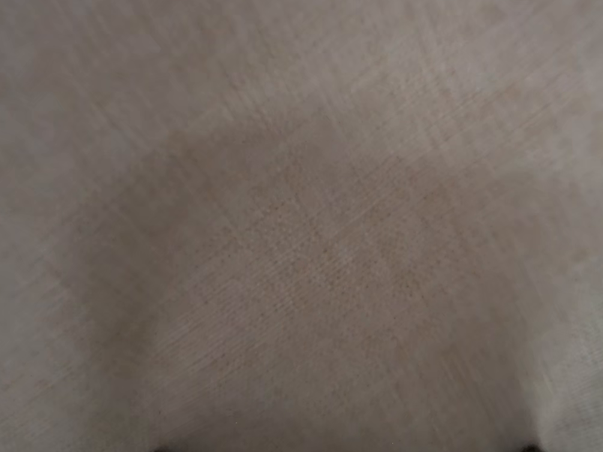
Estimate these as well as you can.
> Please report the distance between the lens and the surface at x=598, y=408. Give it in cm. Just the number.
8.2
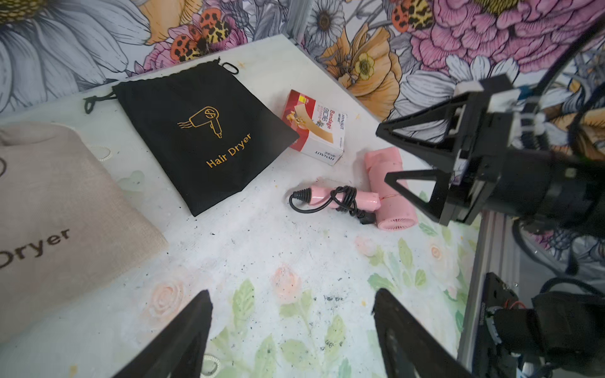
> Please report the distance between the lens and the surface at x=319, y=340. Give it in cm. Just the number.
28.8
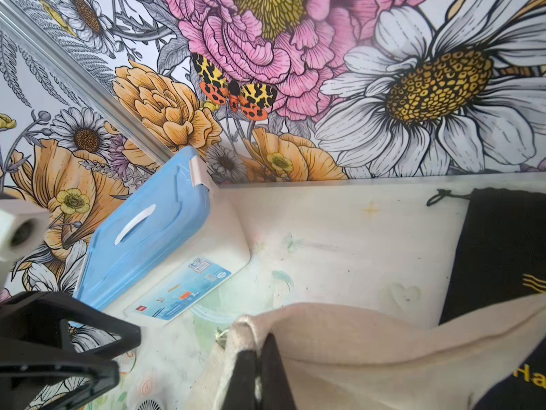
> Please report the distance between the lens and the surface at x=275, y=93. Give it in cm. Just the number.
37.9
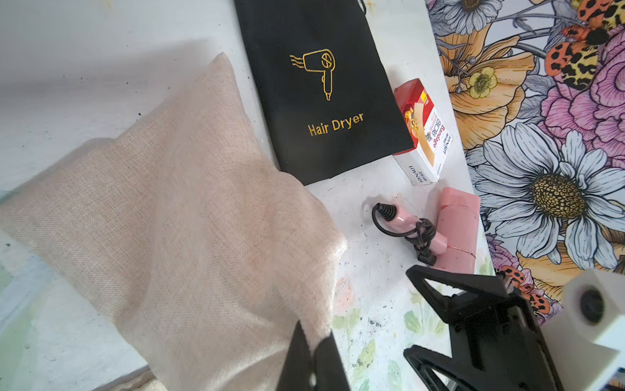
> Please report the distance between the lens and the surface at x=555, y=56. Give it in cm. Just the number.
47.5
